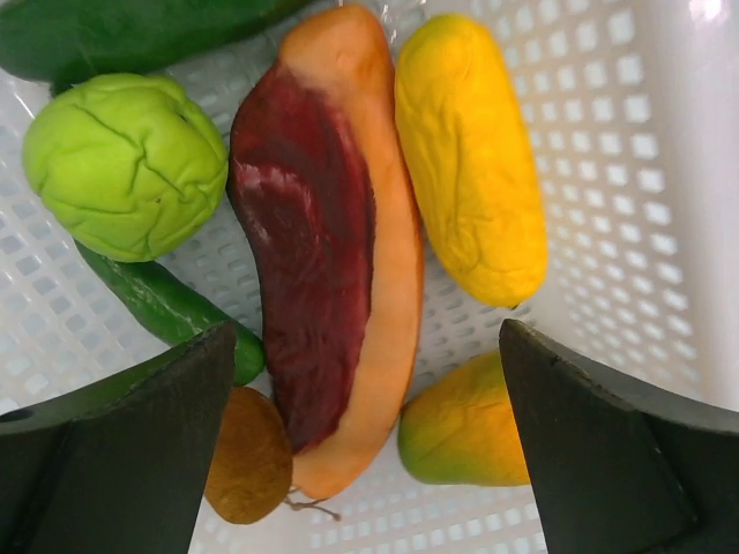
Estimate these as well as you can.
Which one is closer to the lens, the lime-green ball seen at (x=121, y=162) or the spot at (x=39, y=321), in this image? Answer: The lime-green ball seen at (x=121, y=162).
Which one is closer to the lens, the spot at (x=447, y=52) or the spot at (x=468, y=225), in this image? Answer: The spot at (x=447, y=52).
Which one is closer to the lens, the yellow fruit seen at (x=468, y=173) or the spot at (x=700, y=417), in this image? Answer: The spot at (x=700, y=417).
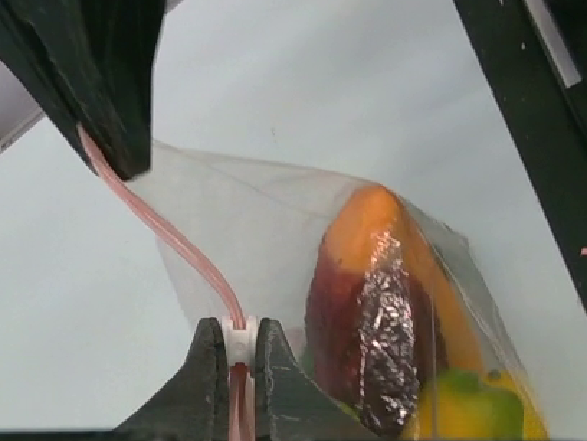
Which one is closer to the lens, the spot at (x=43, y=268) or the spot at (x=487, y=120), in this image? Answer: The spot at (x=487, y=120).
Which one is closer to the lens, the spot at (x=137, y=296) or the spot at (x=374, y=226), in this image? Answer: The spot at (x=374, y=226).
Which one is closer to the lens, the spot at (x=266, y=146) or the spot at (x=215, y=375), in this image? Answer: The spot at (x=215, y=375).
